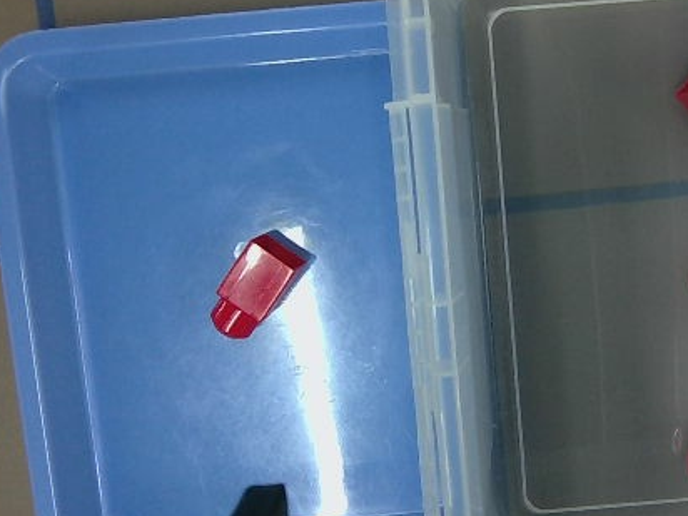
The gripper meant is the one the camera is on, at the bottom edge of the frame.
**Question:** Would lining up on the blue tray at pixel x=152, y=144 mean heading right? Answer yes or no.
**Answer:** no

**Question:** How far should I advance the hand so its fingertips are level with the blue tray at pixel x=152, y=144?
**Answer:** about 0.309m

